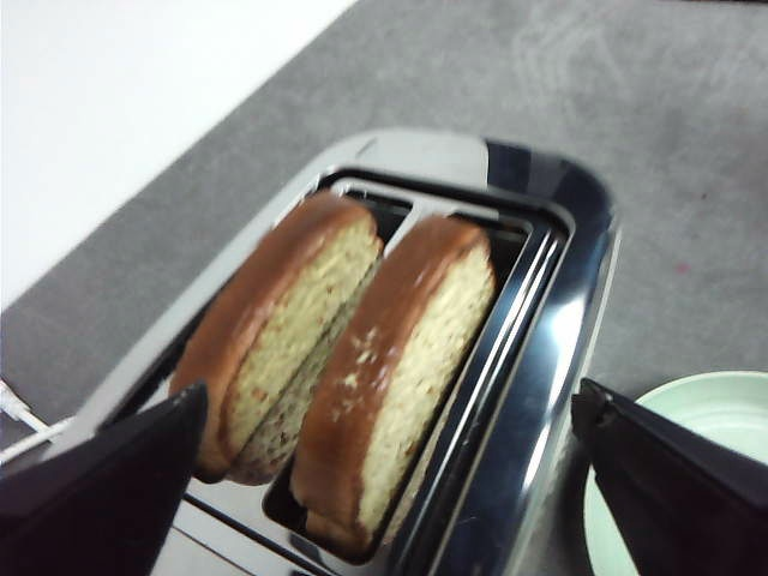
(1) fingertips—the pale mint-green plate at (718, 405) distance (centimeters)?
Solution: 28.6 cm
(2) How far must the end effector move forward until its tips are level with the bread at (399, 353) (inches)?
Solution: 0.5 in
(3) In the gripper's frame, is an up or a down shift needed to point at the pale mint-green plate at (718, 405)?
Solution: down
